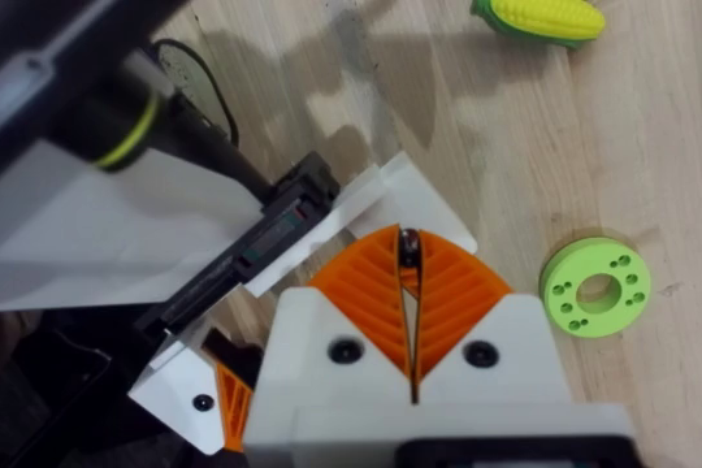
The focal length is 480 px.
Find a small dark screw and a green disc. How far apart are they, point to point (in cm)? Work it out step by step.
Small dark screw: pixel (479, 351), depth: about 11.9 cm
Green disc: pixel (597, 255), depth: about 38.3 cm
Difference across the image: about 13.9 cm
Depth difference = 38.3 - 11.9 = 26.4 cm
Distance = sqrt(difference across the image^2 + depth difference^2) = sqrt(13.9^2 + 26.4^2) = 29.8 cm
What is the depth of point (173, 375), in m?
0.224
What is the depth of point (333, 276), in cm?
14.7
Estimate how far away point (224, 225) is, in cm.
17.8
